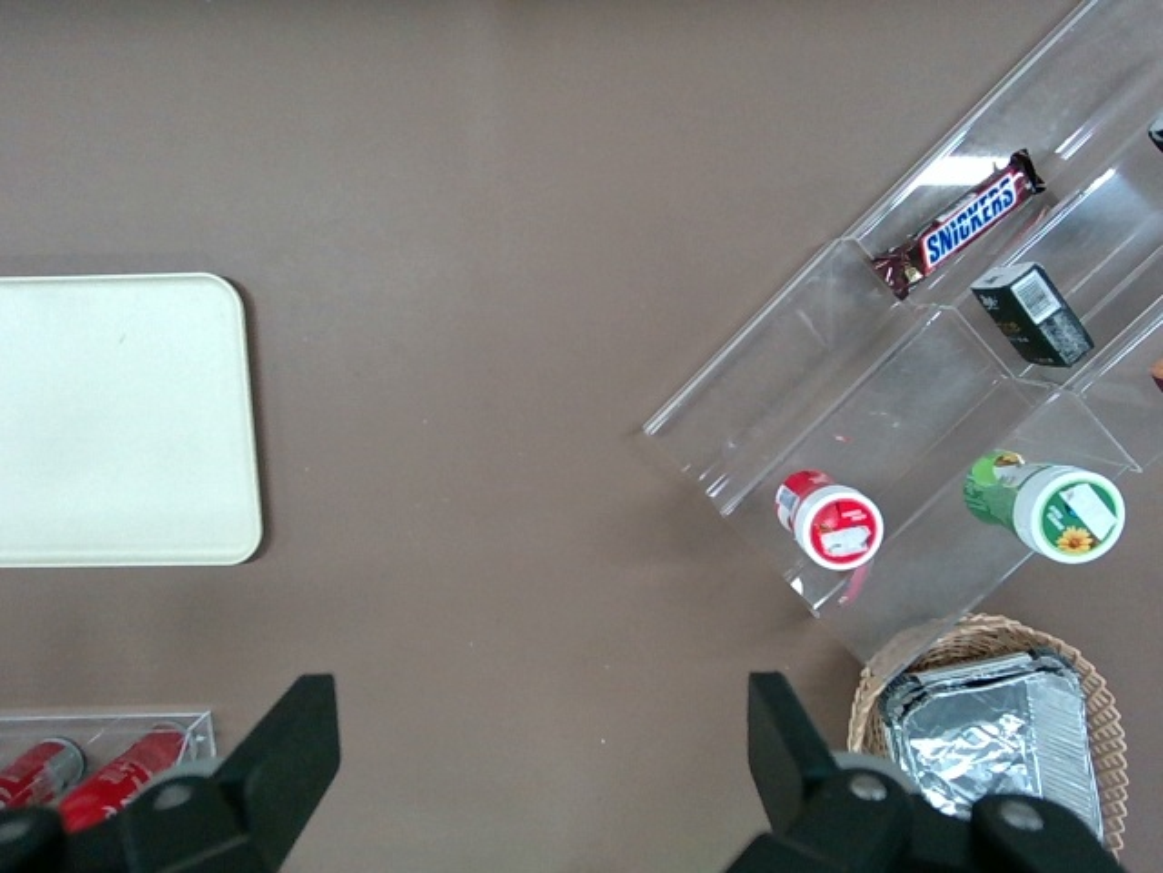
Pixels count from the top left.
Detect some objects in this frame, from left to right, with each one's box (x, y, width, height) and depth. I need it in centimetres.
1. white red container: [774, 469, 109, 102], 42.1 cm
2. chocolate bar: [872, 149, 173, 151], 52.4 cm
3. small black box: [970, 262, 124, 105], 46.7 cm

